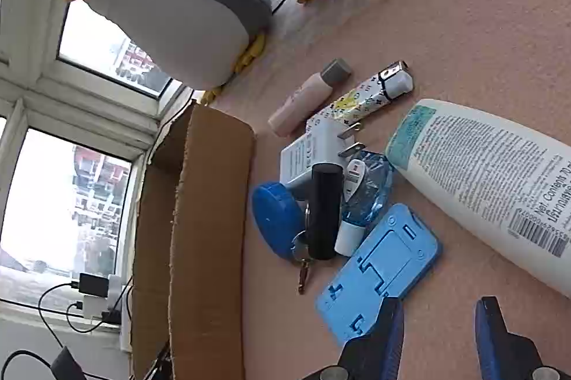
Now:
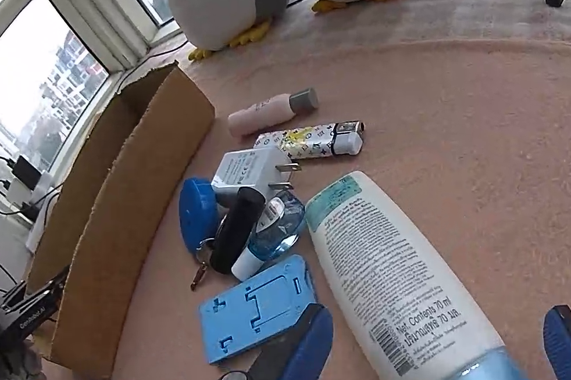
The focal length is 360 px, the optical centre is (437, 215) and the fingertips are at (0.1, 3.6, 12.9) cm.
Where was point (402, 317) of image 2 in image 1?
[536, 198]
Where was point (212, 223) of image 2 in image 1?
[297, 218]
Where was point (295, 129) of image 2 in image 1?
[340, 98]
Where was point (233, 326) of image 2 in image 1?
[358, 303]
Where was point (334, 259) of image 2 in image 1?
[440, 180]
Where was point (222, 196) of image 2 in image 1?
[296, 189]
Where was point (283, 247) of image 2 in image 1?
[380, 203]
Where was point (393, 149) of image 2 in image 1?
[445, 69]
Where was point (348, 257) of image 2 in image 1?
[453, 171]
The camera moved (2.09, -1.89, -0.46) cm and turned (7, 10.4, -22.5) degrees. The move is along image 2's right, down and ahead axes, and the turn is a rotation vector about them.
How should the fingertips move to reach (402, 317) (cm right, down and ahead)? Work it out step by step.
Same point in image 1: (536, 198)
Lens distortion: small
Without the rotation = (536, 198) rotated by (-7, -10.4, 22.5) degrees = (461, 267)
Parallax in x = 461 - 402 = 59 px
Pixels from centre = 461 - 437 = 24 px
Depth = (focal length * move right - pixels from centre * move ahead) / parallax = (360 * 2.09 - 24 * (-0.46)) / 59 = (752.4 - (-11.04)) / 59 = 763.44 / 59 = 12.9 cm
Right of the camera: about -1.3 cm
Down from the camera: about 3.8 cm
From the fingertips = (right, down, depth) - fingertips = (-1.3, 3.8, 12.9) - (0.1, 3.6, 12.9) = (-1.4, 0.2, 0.0) cm
Between the fingers? yes
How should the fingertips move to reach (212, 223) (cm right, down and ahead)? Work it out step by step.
Same point in image 1: (297, 218)
Lens distortion: too large to triangulate
Estimated depth: about 18.1 cm
Right of the camera: about -13.2 cm
Down from the camera: about 0.5 cm
From the fingertips = (right, down, depth) - fingertips = (-13.2, 0.5, 18.1) - (0.1, 3.6, 12.9) = (-13.3, -3.1, 5.2) cm
Between the fingers? no
